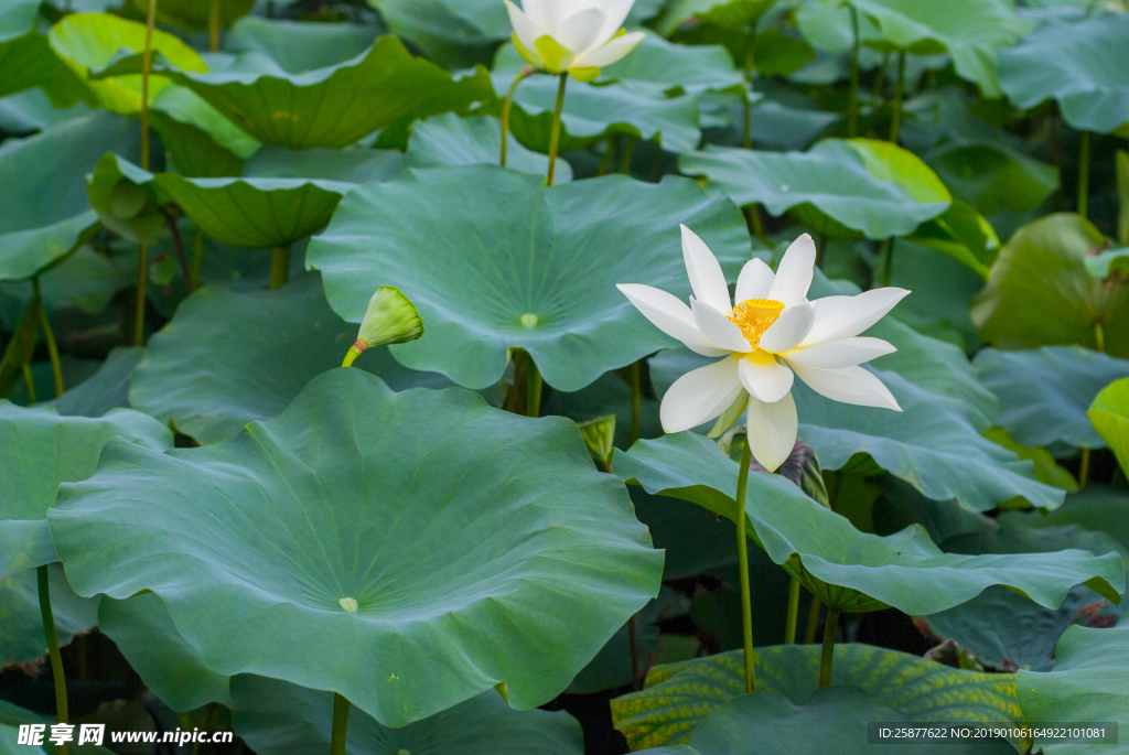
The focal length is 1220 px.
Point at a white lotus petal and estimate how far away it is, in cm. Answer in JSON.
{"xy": [848, 386], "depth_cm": 79.9}
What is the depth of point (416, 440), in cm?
94.8
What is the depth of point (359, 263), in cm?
108.4
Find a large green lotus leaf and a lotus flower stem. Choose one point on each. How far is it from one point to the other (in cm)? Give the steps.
Large green lotus leaf: at (375, 546), depth ≈ 88.5 cm
Lotus flower stem: at (745, 570), depth ≈ 87.7 cm
Offset in the image plane ≈ 26.7 cm
Depth offset = 88.5 − 87.7 = 0.8 cm
Straight-line distance = √(offset in the image plane² + depth offset²) = √(26.7² + 0.8²) = 26.7 cm
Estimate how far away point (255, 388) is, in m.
1.198
